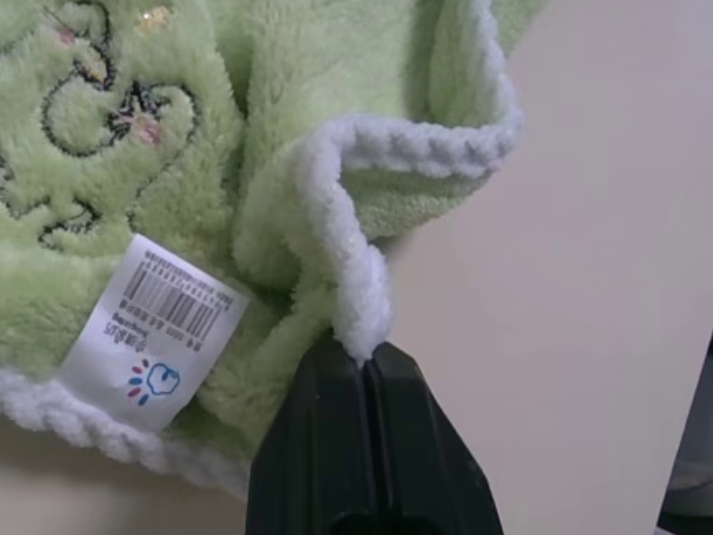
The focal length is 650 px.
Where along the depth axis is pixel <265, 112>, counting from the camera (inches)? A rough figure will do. 6 inches.
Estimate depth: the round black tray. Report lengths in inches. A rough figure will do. I can't find the round black tray in this picture.
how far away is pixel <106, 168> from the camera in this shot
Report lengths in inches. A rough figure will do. 5 inches.
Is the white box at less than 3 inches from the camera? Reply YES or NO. I don't see a white box.
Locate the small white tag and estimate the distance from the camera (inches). <162, 333>, 5 inches
